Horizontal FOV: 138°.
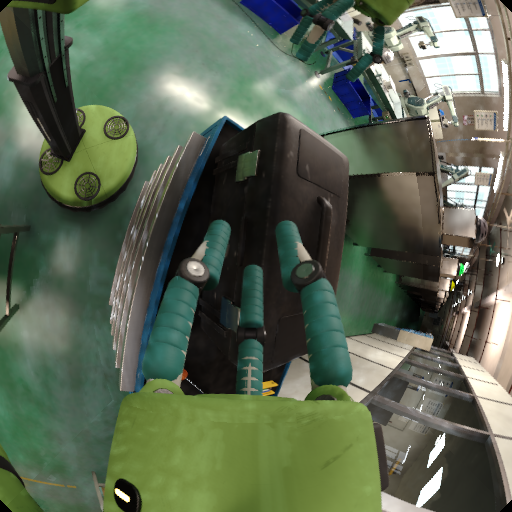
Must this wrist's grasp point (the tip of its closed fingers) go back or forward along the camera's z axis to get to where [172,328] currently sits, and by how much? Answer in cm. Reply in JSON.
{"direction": "back", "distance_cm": 6.5}

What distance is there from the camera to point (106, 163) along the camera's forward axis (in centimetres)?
76.9

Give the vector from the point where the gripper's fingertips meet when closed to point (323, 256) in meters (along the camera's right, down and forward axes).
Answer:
(0.103, 0.001, 0.178)

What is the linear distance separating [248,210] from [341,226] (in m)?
0.185

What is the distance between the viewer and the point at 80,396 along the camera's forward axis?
35.38 inches

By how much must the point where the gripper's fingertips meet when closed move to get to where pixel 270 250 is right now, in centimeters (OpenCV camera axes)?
(2.0, -0.7, 13.7)

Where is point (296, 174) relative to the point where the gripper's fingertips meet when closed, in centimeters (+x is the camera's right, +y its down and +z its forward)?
(5.8, -11.2, 14.7)

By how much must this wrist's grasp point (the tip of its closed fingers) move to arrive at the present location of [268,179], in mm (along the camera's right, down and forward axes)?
(18, -99, 134)

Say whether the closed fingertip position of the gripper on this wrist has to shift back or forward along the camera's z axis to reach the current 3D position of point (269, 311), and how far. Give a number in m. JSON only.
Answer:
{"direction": "forward", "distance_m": 0.148}

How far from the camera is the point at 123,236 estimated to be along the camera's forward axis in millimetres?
1081

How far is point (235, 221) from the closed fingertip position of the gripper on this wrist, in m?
0.196

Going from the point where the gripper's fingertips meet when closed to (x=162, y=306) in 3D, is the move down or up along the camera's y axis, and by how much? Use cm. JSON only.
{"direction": "down", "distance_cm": 1.9}

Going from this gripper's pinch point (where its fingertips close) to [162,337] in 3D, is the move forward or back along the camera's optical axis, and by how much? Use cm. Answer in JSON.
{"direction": "back", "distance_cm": 6.9}

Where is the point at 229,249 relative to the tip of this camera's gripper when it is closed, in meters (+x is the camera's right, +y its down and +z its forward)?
(-0.039, -0.010, 0.196)

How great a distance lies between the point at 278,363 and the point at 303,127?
0.368 m

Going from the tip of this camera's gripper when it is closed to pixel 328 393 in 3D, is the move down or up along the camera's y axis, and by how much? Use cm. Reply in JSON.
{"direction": "down", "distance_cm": 3.8}

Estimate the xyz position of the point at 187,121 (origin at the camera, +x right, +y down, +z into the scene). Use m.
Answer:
(-0.465, -0.913, 1.196)

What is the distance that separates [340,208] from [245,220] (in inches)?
7.33

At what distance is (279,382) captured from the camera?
61.8 centimetres

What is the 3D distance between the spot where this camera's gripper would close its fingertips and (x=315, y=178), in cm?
22.7
